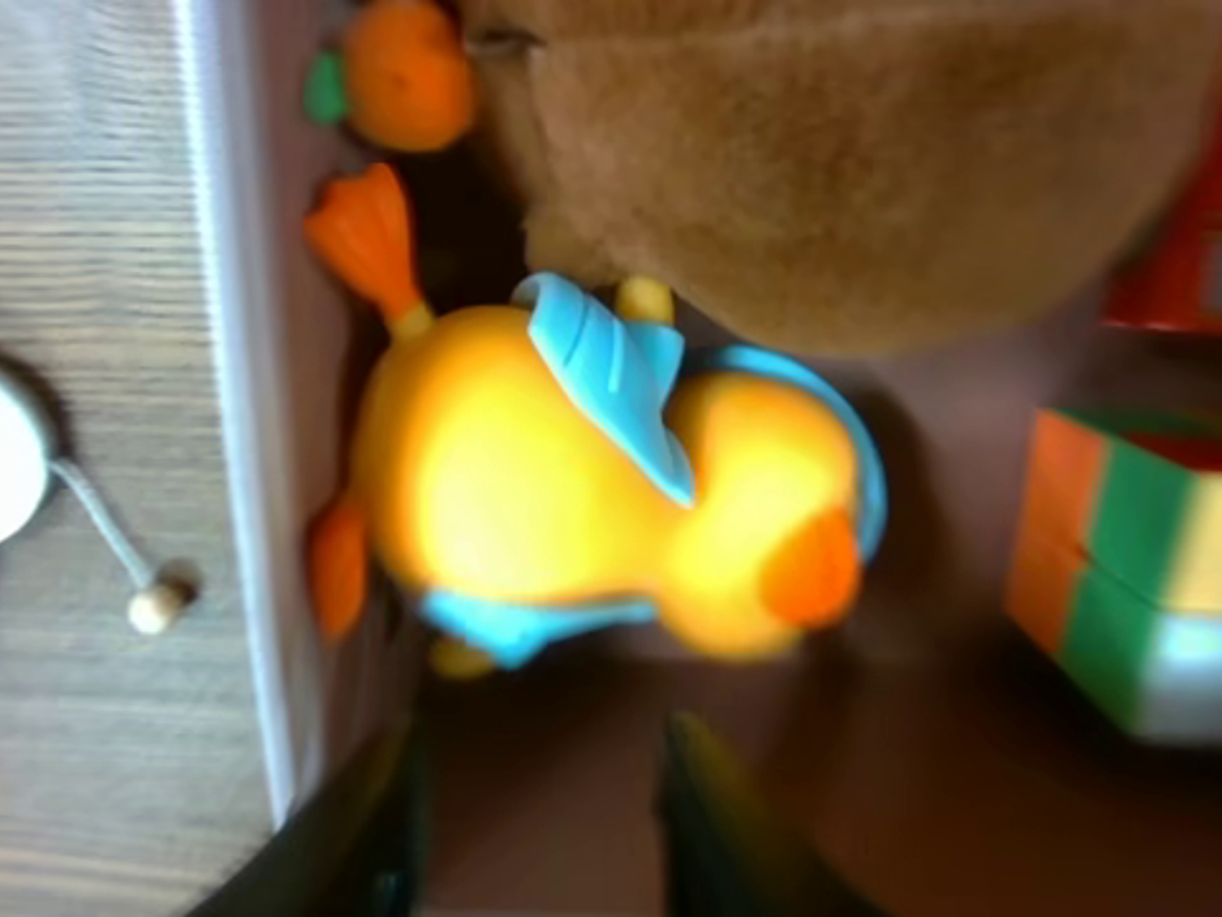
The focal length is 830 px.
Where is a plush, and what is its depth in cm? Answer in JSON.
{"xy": [871, 166], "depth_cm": 9.7}
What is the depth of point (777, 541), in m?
0.13
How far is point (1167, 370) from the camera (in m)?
0.17
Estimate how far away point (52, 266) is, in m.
0.18
